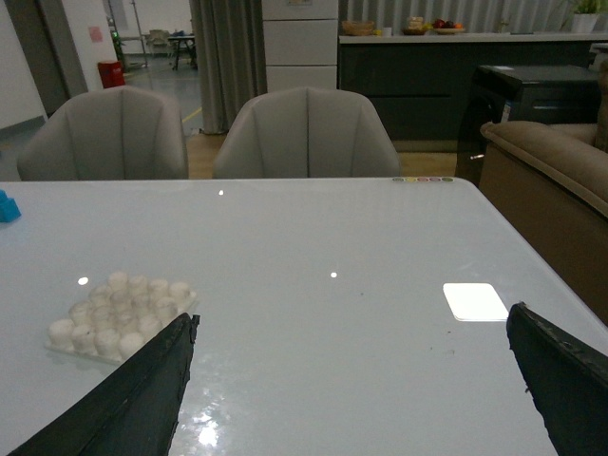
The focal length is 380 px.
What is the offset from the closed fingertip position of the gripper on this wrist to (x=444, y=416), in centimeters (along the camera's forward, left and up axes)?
(26.6, -12.8, -15.7)

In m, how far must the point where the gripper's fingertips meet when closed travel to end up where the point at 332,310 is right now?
0.410

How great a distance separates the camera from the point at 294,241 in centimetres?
65.4

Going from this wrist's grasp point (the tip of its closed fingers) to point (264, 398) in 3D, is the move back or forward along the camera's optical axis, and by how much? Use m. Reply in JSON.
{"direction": "forward", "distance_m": 0.284}

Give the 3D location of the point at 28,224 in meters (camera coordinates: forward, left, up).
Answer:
(0.719, 0.529, 0.015)

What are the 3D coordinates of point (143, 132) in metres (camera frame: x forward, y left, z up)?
(0.971, 0.415, 0.258)

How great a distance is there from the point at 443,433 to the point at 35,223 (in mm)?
775

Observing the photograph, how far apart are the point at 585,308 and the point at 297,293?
384 millimetres

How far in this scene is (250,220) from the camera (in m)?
0.722

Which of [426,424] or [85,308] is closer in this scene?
[426,424]

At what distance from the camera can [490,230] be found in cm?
67.7

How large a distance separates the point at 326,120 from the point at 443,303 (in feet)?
1.997

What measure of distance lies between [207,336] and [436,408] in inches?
10.53

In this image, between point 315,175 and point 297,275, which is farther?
point 315,175

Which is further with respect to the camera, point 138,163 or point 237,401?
point 138,163

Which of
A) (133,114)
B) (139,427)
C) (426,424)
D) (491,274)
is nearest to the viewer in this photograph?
(139,427)

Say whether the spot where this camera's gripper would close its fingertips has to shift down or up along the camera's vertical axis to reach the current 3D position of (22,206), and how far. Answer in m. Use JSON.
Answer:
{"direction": "up", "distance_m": 0.077}

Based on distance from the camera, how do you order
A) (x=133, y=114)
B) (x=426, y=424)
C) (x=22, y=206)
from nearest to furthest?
1. (x=426, y=424)
2. (x=22, y=206)
3. (x=133, y=114)

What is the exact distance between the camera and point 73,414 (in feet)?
0.217

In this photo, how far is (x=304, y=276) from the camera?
0.565 meters

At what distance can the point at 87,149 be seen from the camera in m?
1.021

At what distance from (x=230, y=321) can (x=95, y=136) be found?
0.795m

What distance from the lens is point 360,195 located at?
815mm

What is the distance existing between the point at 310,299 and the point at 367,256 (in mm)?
142

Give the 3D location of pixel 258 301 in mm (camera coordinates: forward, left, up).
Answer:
(517, 62, -94)

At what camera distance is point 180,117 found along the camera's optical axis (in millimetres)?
980

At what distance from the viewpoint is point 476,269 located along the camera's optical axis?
57.7 cm
